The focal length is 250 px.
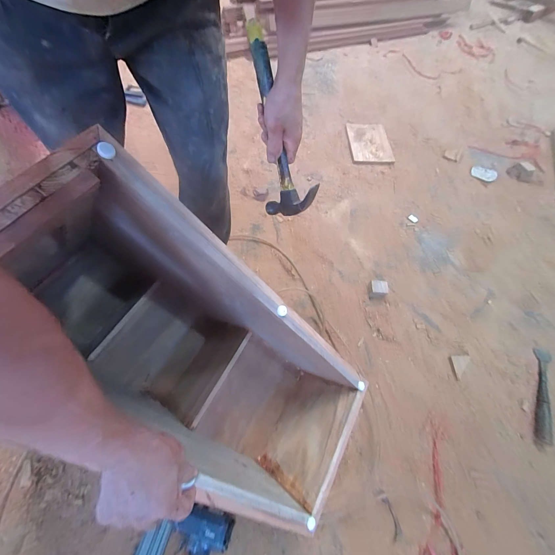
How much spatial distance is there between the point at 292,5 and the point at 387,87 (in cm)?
163.6

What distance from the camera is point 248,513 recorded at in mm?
410

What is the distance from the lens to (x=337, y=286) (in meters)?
0.929

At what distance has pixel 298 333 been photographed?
1.681ft

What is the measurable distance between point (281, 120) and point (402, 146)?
47.71 inches

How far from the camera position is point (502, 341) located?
0.817m

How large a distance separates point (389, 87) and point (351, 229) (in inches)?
46.38

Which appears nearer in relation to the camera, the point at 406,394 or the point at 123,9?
the point at 123,9

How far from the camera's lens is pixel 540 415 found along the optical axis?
2.320 feet

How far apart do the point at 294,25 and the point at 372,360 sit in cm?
80.7

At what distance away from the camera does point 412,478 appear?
0.656 meters

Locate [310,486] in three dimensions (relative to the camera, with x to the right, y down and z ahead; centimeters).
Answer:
(7.0, 44.4, 52.7)

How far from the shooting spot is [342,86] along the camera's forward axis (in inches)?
63.31

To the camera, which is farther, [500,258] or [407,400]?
[500,258]

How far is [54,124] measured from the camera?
48.8 centimetres

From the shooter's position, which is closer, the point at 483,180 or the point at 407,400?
the point at 407,400

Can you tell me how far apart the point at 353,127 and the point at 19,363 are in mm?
1554

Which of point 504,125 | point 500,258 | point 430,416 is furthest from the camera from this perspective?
point 504,125

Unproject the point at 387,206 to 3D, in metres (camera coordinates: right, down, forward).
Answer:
(0.495, -0.315, 1.138)

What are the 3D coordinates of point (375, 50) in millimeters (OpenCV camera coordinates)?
(663, -1527, 1728)

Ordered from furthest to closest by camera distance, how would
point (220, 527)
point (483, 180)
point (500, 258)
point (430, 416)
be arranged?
point (483, 180), point (500, 258), point (430, 416), point (220, 527)

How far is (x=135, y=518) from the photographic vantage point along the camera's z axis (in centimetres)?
27.7

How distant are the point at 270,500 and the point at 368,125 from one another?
158.2cm
